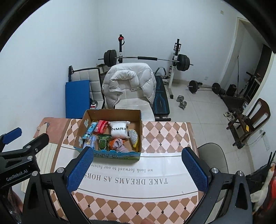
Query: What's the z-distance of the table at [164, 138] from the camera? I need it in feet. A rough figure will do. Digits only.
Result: 2
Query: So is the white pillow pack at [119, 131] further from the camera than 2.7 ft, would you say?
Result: no
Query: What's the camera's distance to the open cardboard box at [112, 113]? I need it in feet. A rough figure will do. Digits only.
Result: 2
